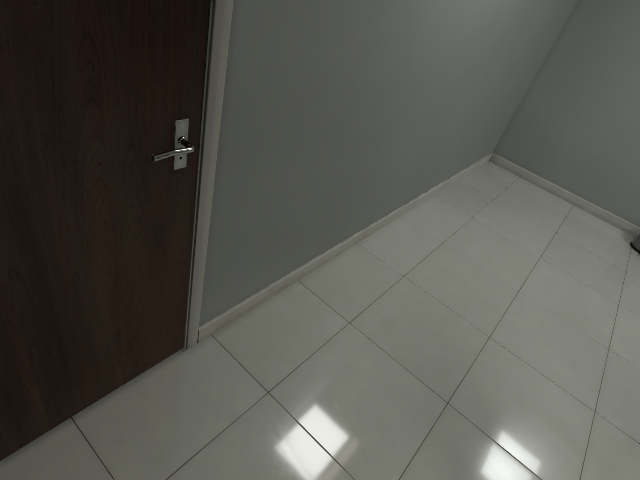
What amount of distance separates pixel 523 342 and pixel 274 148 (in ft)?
6.16

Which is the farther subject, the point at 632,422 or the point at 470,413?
the point at 632,422

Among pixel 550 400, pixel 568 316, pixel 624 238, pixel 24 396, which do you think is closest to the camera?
pixel 24 396

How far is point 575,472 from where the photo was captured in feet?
5.82

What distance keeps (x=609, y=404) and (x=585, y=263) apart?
4.813 ft

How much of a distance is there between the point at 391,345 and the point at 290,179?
103.1 centimetres

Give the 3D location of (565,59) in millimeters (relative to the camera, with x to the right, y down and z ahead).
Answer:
(2337, -1718, 3807)

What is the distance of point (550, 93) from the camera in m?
3.98

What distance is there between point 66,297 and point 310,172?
3.324 ft

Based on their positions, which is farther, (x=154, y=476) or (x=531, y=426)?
(x=531, y=426)

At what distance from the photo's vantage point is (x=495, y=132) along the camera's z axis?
406.8cm

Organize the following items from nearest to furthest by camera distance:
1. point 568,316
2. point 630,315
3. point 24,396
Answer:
point 24,396
point 568,316
point 630,315

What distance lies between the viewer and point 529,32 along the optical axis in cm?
301.7

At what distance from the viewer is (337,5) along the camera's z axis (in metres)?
1.27

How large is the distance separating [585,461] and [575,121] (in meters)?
3.29

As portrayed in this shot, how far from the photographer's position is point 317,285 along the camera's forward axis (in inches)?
89.77

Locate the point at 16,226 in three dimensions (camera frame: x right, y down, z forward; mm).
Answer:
(-678, -30, 894)

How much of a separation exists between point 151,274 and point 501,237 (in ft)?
9.21

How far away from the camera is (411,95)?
2.07m

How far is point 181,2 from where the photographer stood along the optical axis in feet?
2.93

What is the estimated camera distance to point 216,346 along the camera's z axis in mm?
1809

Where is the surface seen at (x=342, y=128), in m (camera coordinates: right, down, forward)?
(0.097, -0.481, 1.726)

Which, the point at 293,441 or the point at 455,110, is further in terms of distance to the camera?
the point at 455,110
